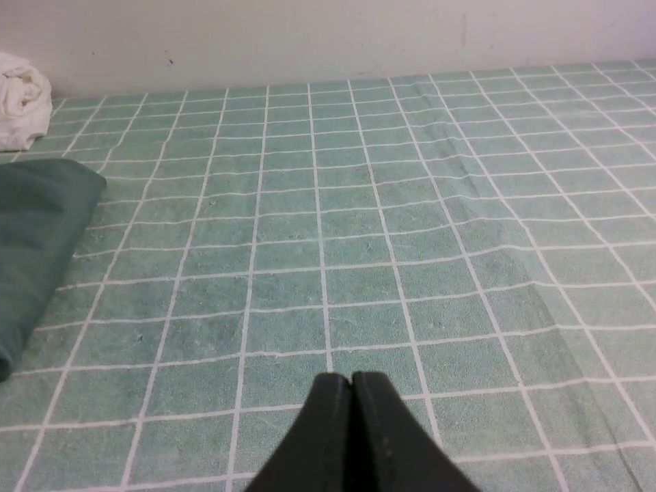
I'd like the distance from the camera to pixel <559, 51>. roughly 73.5 cm
Find the difference in distance from the camera, pixel <335, 80> versus pixel <605, 462>. roughly 47.1 cm
In terms of distance from the camera, by what margin does pixel <205, 176> exceed pixel <582, 226>? roughly 10.2 cm
How far is pixel <472, 240> from where the picture was taken? roughly 43.4 cm
